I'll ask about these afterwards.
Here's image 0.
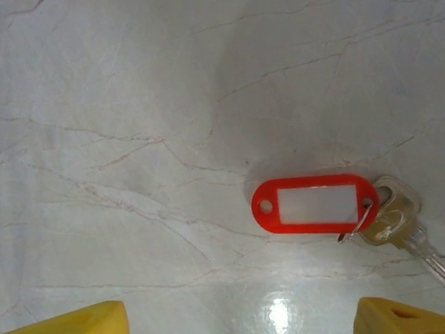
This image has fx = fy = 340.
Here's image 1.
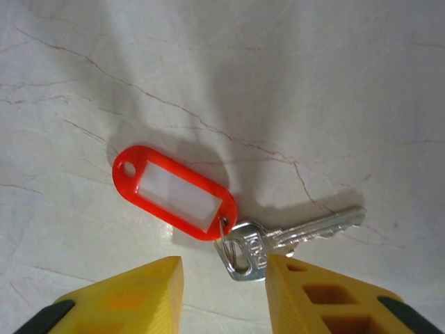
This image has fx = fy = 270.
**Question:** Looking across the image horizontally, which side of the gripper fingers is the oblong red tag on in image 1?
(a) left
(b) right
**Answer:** (a)

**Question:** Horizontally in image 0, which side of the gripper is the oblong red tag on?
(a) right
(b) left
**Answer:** (a)

